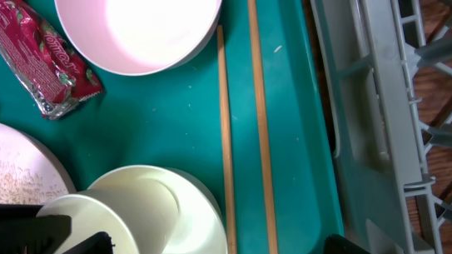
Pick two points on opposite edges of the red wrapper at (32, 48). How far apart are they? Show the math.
Real span ≈ 4.6 cm
Edge pixels: (9, 64), (56, 32)
Span in the image = √((56 − 9)² + (64 − 32)²) = 57 px
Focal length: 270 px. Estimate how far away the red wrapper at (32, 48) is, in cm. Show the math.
Distance = focal length × real span / span in the image = 270 × 4.6 / 57 = 21.8 cm
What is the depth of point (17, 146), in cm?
24.1
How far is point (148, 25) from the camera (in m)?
0.205
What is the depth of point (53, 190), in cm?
24.7
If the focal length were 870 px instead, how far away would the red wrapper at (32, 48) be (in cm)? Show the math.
Distance = focal length × real span / span in the image = 870 × 4.6 / 57 = 70.2 cm
